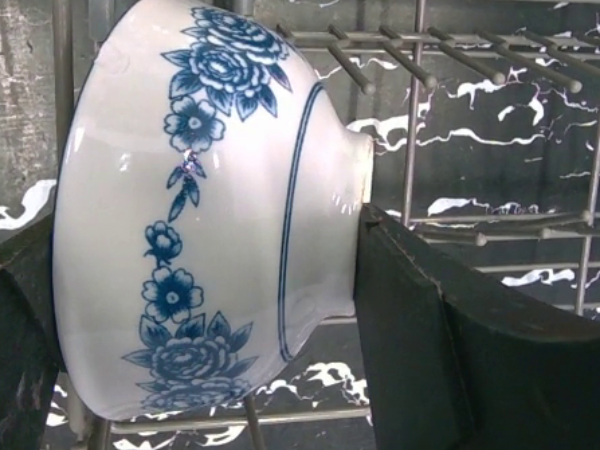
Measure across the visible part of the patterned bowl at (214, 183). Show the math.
Physical span ≈ 9.3 cm
Edge pixels: (183, 409), (236, 15)
Span in pixels = sqrt((236 - 183)^2 + (409 - 15)^2) = 398 px
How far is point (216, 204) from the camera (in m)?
0.116
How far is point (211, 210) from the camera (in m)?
0.116
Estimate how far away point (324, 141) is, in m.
0.134
